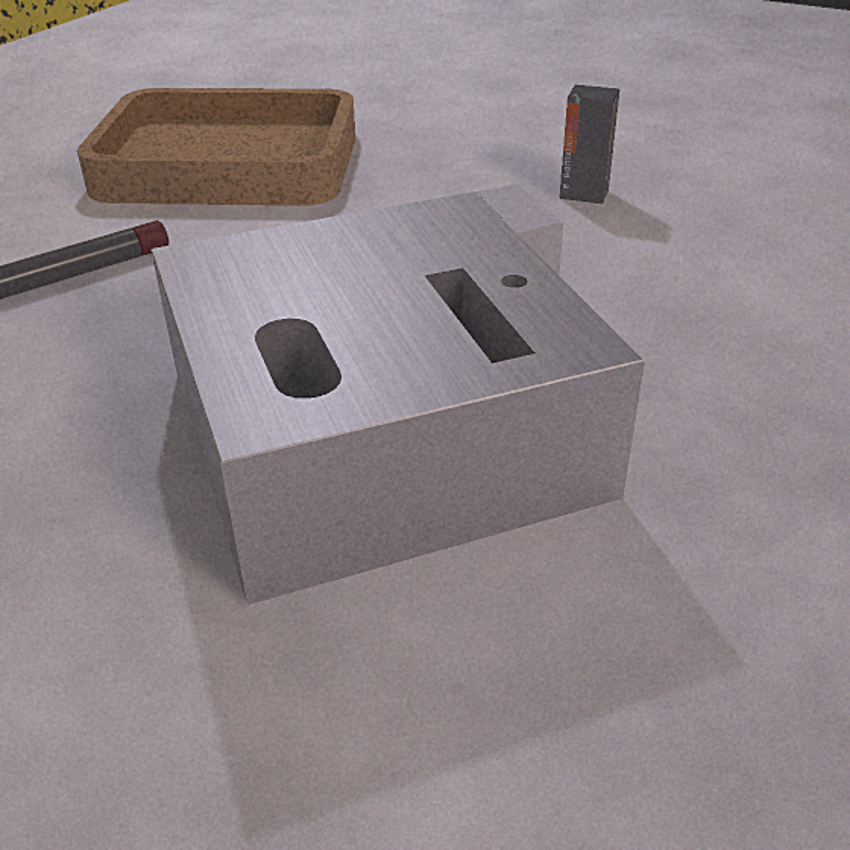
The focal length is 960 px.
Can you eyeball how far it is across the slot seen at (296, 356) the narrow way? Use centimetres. 2.1
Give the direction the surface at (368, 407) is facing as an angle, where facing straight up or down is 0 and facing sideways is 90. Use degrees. 0
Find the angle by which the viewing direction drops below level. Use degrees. 38
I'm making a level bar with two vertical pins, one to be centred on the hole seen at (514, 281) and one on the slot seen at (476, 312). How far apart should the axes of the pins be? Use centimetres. 2.5
